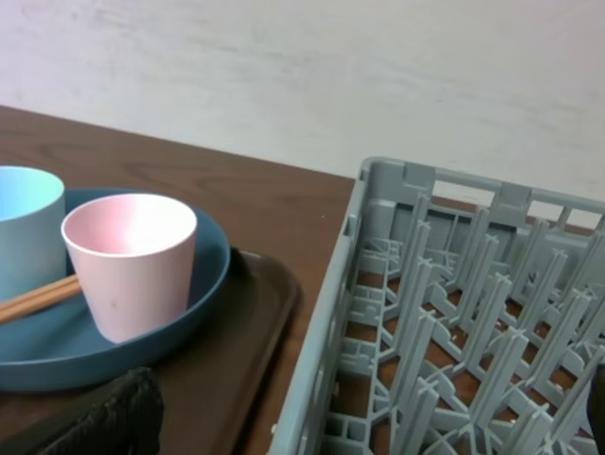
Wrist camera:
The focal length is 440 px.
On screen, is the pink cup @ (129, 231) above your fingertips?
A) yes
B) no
A)
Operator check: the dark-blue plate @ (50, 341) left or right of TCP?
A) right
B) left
B)
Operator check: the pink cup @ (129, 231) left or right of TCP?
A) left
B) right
A)
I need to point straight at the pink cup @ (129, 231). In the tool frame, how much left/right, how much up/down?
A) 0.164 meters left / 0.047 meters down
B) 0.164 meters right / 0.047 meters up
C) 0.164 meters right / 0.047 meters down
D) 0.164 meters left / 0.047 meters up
A)
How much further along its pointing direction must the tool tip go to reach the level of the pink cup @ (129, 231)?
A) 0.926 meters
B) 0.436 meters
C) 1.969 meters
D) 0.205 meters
D)
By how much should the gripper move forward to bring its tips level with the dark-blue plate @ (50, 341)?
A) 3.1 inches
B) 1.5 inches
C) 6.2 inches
C)
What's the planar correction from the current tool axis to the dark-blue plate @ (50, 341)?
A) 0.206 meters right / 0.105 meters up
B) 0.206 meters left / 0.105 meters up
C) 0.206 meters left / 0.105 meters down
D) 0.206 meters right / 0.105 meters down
C)
